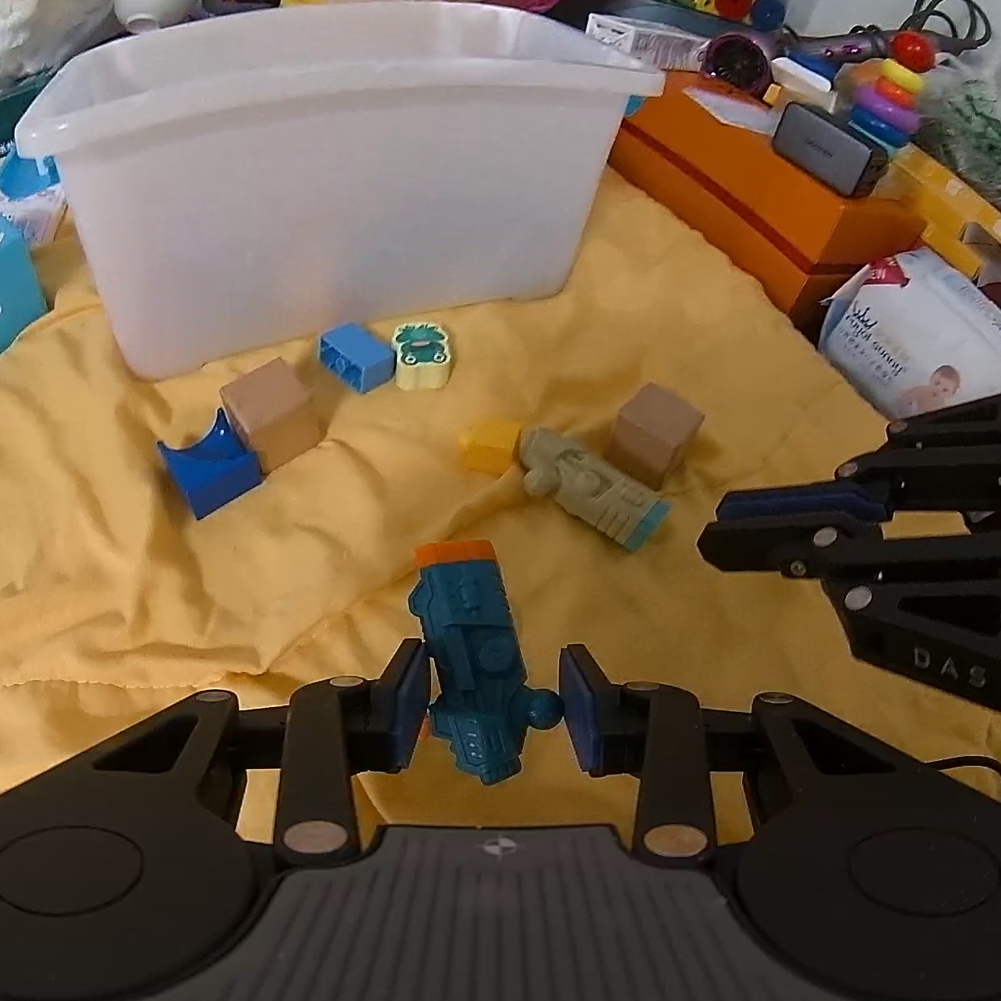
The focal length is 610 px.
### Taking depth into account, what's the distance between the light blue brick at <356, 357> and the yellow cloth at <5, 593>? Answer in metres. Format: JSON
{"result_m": 0.180}

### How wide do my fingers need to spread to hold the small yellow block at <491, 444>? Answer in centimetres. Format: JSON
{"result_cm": 2.2}

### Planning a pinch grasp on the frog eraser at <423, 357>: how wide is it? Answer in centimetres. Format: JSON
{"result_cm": 2.5}

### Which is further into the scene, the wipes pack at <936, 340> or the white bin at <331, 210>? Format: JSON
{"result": "wipes pack"}

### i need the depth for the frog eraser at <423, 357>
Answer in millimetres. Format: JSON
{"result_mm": 263}

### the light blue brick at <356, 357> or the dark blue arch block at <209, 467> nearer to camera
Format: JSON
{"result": "dark blue arch block"}

